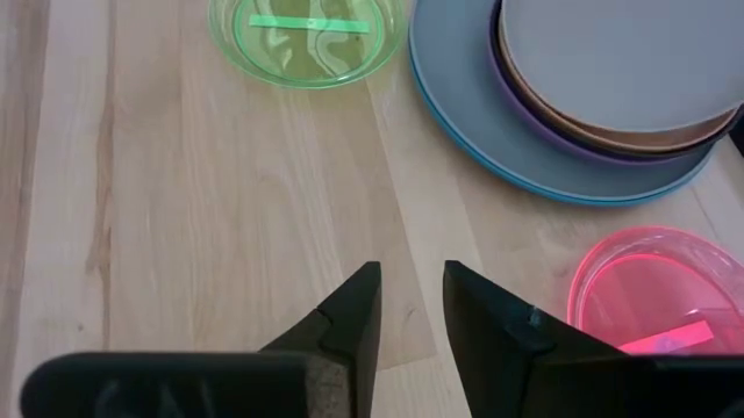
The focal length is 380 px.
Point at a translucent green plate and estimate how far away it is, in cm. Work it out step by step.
Pixel: (308, 44)
Opposite edges: (217, 44), (398, 44)
Size in the image = 398 - 217 = 181 px
True size: about 14.5 cm
Distance from the camera = focal length * true size / size in the image = 380 * 14.5 / 181 = 30.4 cm
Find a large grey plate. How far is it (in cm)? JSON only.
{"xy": [453, 70], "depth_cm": 30.0}
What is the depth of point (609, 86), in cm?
27.4
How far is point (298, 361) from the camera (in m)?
0.035
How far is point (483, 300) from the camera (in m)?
0.078
